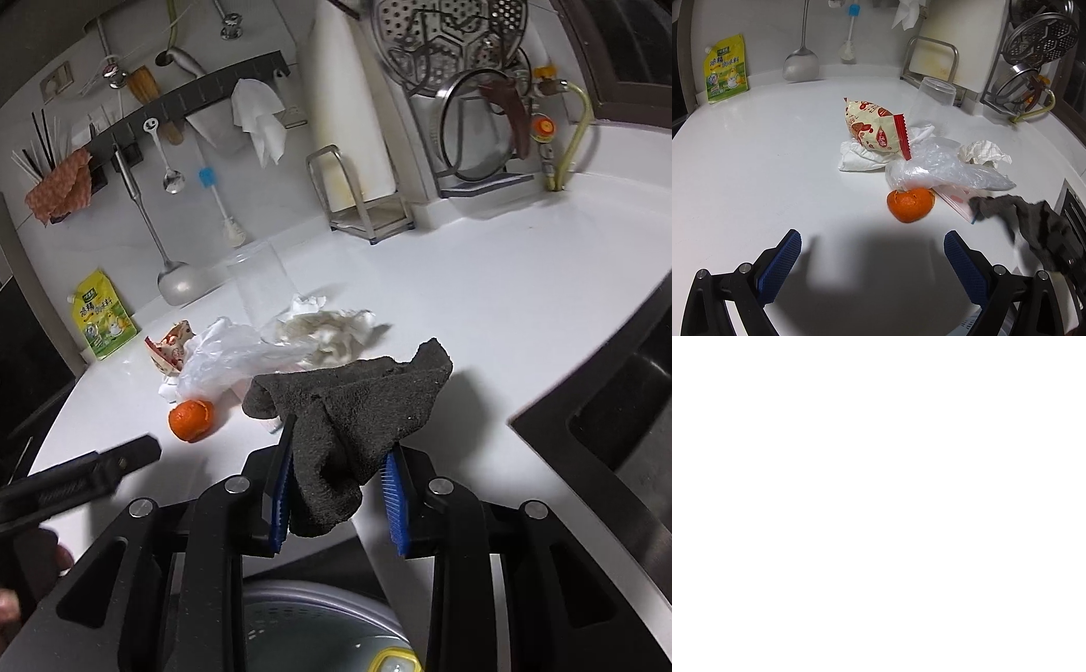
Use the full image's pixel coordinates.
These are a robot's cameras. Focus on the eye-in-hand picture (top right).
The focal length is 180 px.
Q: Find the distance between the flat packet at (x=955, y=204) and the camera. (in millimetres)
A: 183
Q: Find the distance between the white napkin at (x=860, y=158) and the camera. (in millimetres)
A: 181
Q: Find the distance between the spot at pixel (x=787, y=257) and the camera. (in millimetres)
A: 82
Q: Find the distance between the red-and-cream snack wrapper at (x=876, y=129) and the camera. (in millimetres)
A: 166
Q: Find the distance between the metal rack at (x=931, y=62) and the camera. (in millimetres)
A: 430
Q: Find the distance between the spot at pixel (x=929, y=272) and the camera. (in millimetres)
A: 125
